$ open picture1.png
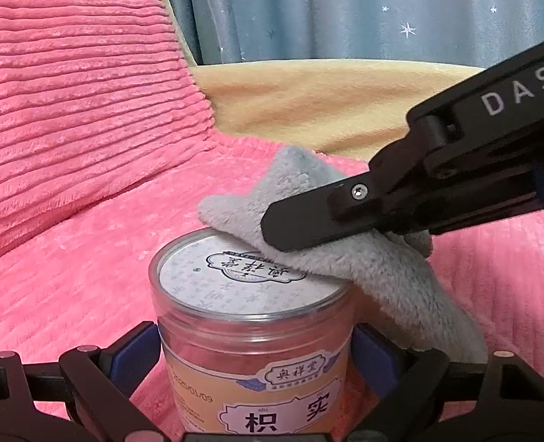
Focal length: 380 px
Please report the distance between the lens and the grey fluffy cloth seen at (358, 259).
About 12.1 centimetres
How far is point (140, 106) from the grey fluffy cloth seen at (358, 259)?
About 46.9 centimetres
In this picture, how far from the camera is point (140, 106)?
About 49.8 centimetres
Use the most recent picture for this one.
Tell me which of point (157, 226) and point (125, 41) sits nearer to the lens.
Point (157, 226)
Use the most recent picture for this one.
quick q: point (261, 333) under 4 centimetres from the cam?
No
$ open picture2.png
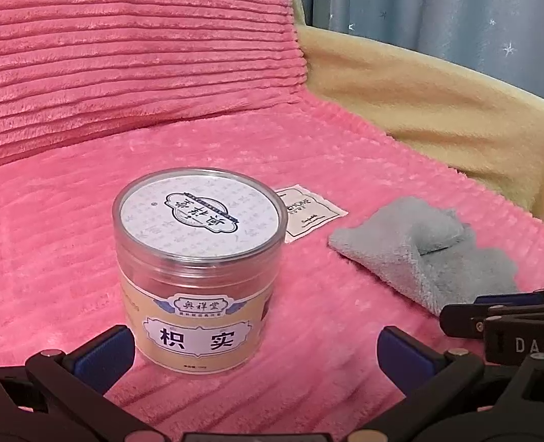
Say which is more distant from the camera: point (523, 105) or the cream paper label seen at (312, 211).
Point (523, 105)
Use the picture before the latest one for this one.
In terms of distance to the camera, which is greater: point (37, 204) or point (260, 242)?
Point (37, 204)
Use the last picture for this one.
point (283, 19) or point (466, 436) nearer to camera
Point (466, 436)
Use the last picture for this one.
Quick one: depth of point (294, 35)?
About 64.5 centimetres
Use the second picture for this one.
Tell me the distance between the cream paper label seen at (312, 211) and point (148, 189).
About 19.9 centimetres
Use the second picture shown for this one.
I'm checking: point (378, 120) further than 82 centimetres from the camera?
No
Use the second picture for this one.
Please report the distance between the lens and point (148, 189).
About 18.3 centimetres
